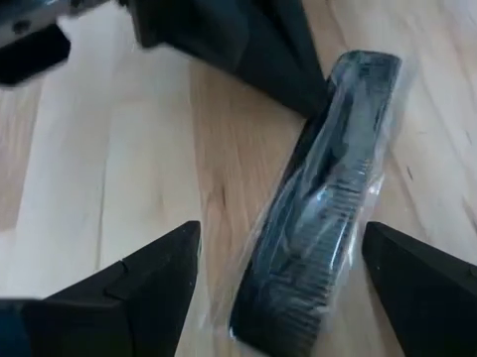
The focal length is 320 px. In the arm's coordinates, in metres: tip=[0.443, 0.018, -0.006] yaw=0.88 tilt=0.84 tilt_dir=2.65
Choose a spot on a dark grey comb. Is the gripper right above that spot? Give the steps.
Dark grey comb: pixel (318, 213)
Spot straight below the gripper: (287, 241)
Offset right in the image ≈ 0.012 m
Offset up in the image ≈ 0.010 m
Image right, in the arm's axes = (cos(yaw), sin(yaw)) = (cos(0.88), sin(0.88)) = (0.637, 0.771)
Image up, in the arm's axes = (-sin(yaw), cos(yaw)) = (-0.771, 0.637)
Move = offset right * image right + offset up * image up = 0.012 * (0.637, 0.771) + 0.010 * (-0.771, 0.637) = (0.000, 0.016) m
Goal = tip + move = (0.443, 0.018) + (0.000, 0.016) = (0.443, 0.034) m
Distance to move = sqrt(0.000^2 + 0.016^2) = 0.016 m
Lined up (within 0.02 m)? 0.016 < 0.02, so yes
